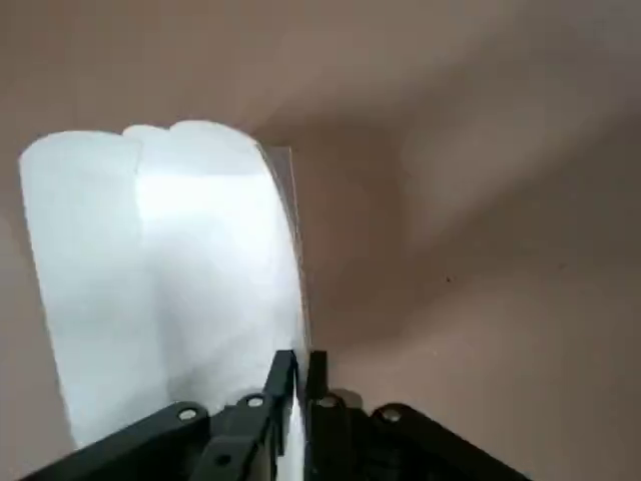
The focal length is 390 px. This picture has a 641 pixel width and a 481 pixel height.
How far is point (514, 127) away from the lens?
20.2 centimetres

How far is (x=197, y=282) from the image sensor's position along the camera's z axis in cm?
19.7

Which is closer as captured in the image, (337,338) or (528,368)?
(528,368)

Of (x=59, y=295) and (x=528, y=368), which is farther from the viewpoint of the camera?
(x=528, y=368)

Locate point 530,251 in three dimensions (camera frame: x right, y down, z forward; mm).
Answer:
(114, 3, 212)

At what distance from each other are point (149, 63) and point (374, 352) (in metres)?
0.243

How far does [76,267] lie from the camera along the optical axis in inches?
7.30

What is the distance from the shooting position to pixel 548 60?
191 mm

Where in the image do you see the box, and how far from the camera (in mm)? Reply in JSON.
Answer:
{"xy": [171, 282], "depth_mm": 199}

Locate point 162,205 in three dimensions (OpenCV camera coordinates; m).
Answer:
(-0.078, -0.020, 0.189)

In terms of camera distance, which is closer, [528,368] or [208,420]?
[208,420]

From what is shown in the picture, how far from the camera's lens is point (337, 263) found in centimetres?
24.8

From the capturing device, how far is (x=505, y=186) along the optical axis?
0.686ft

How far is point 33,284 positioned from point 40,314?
27 millimetres

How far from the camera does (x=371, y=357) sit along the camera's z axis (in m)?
0.255

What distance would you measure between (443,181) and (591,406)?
0.506 feet

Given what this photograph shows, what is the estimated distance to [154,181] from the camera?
0.612 ft

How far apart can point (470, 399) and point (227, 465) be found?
8.07 inches
